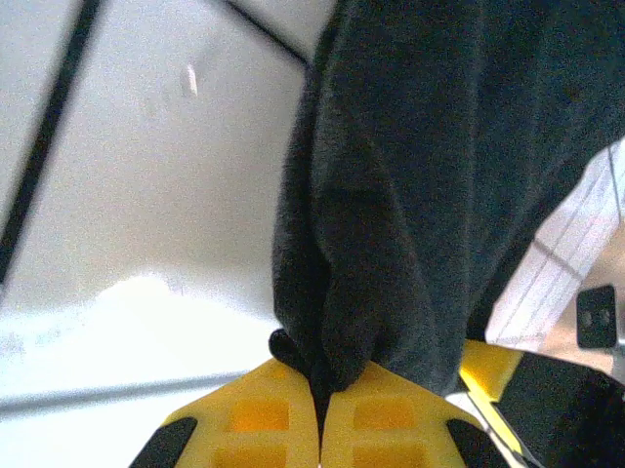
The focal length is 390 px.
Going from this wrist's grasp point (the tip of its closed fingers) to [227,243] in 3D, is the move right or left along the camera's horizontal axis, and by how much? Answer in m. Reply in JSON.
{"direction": "left", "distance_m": 0.024}

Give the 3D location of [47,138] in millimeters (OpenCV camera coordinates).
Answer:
(-47, -17, 68)

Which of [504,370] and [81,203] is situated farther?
[504,370]

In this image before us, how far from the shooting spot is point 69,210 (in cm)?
7.6

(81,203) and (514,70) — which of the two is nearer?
(81,203)

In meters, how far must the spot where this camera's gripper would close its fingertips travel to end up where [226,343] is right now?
0.041

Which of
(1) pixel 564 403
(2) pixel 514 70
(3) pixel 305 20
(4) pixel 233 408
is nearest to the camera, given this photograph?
(4) pixel 233 408

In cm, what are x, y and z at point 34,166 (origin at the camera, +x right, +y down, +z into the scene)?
(-5.0, -1.3, 6.9)

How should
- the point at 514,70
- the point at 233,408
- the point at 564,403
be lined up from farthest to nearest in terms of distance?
the point at 564,403 → the point at 514,70 → the point at 233,408

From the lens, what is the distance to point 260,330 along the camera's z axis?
13.1 cm

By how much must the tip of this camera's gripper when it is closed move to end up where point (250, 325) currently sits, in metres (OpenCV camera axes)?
(-0.021, -0.005, 0.033)

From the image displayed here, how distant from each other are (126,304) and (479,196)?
0.162 meters

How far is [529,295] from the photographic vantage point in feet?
1.253

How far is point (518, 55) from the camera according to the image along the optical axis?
0.156m

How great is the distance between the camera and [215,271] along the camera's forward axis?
4.22 inches

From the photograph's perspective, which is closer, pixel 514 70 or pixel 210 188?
pixel 210 188

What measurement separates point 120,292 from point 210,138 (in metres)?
0.042

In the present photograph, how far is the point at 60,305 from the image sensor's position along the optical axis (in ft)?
0.273

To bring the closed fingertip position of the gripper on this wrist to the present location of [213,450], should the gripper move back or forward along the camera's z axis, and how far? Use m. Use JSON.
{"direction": "back", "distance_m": 0.036}

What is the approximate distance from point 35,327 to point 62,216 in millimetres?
26

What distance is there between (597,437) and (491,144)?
16.4cm

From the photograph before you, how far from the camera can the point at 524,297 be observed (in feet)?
1.217

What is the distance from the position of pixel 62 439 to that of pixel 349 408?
3.17 inches

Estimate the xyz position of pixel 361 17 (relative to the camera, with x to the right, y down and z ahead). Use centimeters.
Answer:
(1.3, -5.6, 9.8)

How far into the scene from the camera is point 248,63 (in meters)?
0.086

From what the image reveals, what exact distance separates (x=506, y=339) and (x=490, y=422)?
0.634 ft

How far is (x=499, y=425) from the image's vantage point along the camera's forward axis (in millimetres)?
221
